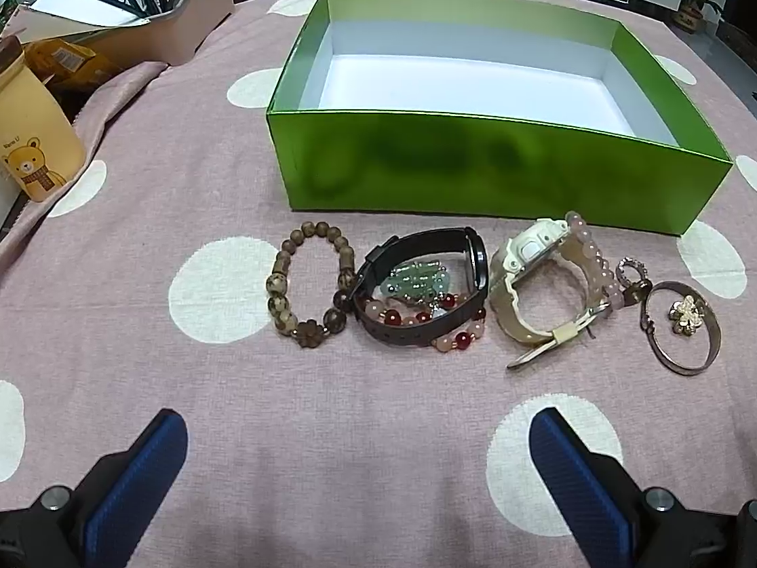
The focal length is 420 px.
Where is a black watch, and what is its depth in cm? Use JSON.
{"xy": [460, 239], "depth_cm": 21.2}
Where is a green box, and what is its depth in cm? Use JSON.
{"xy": [411, 98], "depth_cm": 30.5}
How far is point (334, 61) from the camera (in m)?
0.34
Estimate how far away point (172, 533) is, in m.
0.16
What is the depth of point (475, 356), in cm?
19.7
